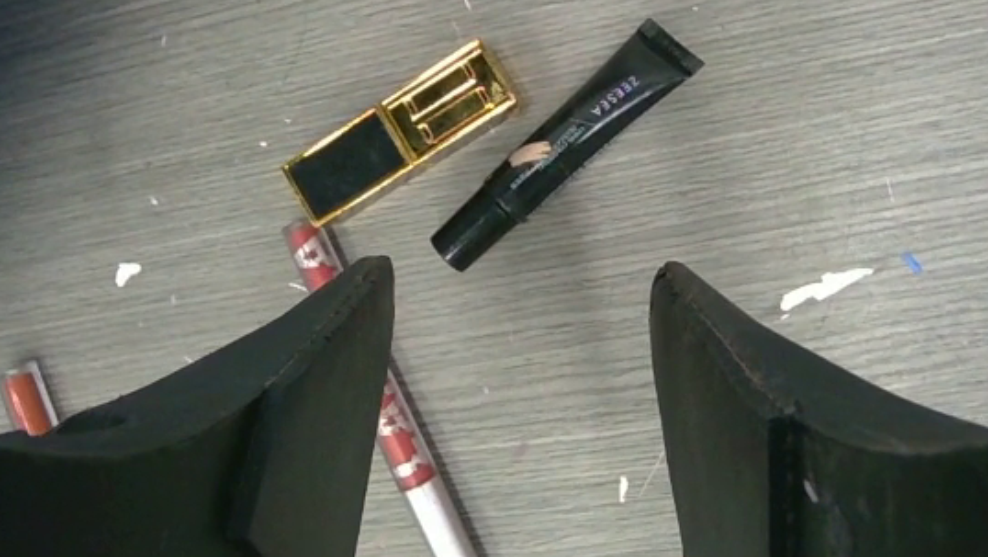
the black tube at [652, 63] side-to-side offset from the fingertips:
4 cm right
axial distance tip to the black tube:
10 cm
